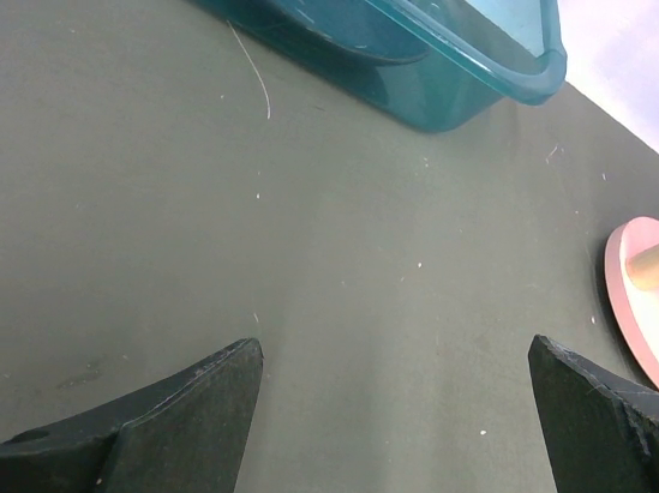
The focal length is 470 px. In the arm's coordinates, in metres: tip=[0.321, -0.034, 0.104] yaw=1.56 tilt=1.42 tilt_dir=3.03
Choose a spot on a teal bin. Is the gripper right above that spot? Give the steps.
Teal bin: at (430, 62)
Where the gripper would land: (292, 410)
Gap right in the image ≈ 0.040 m
Gap up in the image ≈ 0.206 m
Image right, in the arm's axes = (cos(yaw), sin(yaw)) = (cos(1.56), sin(1.56)) = (0.011, 1.000)
Image up, in the arm's axes = (-sin(yaw), cos(yaw)) = (-1.000, 0.011)
Move = gap right · image right + gap up · image up = 0.040 · (0.011, 1.000) + 0.206 · (-1.000, 0.011) = (-0.206, 0.042) m
Goal = tip + move = (0.321, -0.034) + (-0.206, 0.042) = (0.115, 0.008) m
Length of the move = √((-0.206)² + 0.042²) = 0.210 m
Lined up (within 0.02 m)? 0.210 ≥ 0.02, so no
